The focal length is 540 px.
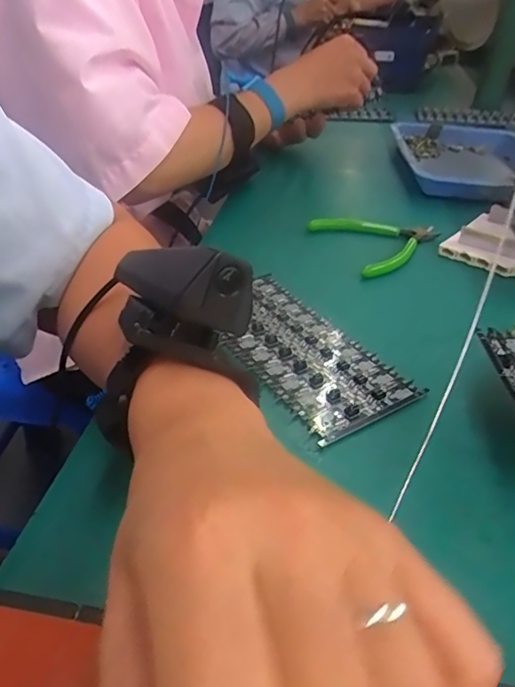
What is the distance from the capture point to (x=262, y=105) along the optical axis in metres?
0.526

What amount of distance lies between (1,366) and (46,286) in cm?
52.0

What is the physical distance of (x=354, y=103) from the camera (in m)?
0.597

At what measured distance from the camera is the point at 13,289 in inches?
10.78

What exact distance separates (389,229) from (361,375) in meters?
0.220

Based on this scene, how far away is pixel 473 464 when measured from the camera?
279mm

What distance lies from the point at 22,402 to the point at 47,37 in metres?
0.482

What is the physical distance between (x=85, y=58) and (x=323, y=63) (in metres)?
0.303

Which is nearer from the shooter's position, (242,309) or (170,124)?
(242,309)

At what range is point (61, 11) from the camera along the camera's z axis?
408mm

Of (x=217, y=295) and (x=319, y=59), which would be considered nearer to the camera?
(x=217, y=295)

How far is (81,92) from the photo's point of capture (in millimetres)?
426

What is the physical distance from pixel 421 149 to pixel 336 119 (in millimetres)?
189

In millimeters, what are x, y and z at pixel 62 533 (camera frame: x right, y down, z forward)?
(-87, 85, 240)

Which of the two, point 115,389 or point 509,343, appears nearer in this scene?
point 115,389

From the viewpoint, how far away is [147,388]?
209 millimetres

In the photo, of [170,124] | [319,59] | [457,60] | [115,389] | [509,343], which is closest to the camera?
[115,389]

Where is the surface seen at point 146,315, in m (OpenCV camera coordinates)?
(-0.042, -0.011, 0.204)

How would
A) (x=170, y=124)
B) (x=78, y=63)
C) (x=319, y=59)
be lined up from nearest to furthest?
(x=78, y=63), (x=170, y=124), (x=319, y=59)

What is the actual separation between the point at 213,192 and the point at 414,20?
907 millimetres

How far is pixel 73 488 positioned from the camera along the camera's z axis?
249mm

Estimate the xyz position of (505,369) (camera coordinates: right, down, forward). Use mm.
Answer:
(127, 13, 274)

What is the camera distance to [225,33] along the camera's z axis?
133.6cm
